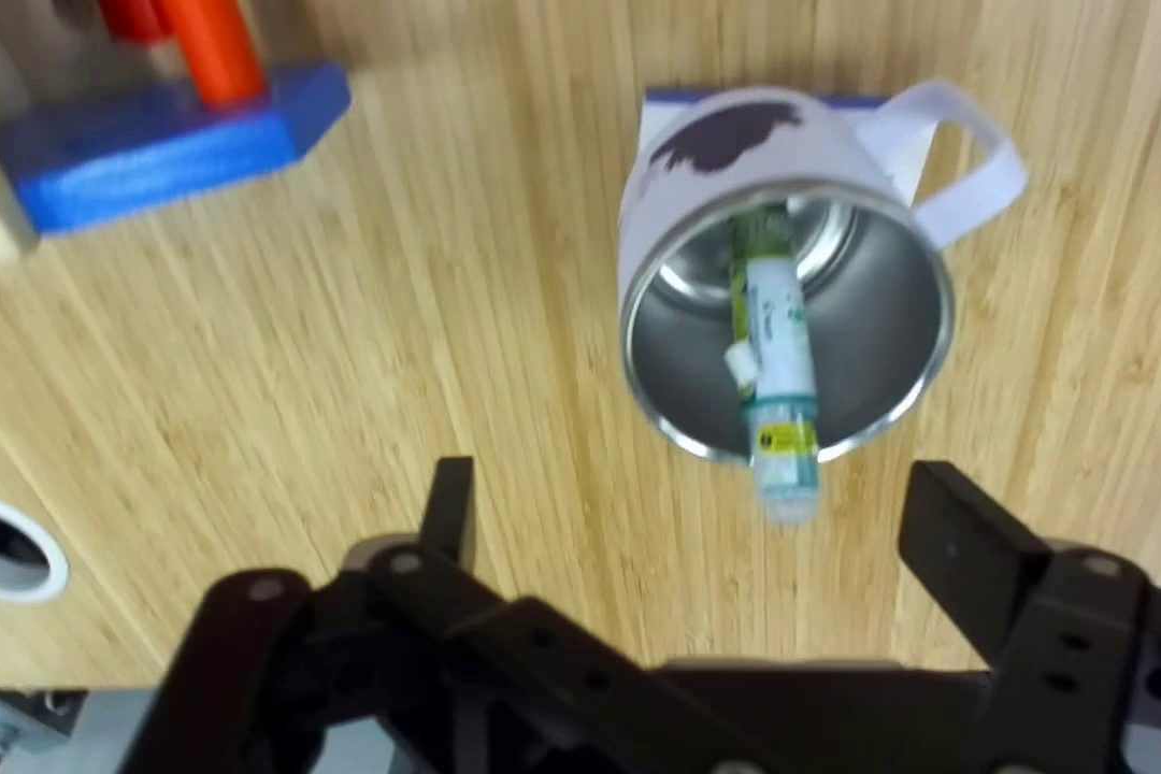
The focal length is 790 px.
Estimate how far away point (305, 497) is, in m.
0.43
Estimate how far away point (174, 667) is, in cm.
9.3
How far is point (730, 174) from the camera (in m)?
0.21
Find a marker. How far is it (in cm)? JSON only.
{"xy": [779, 354], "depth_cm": 23.2}
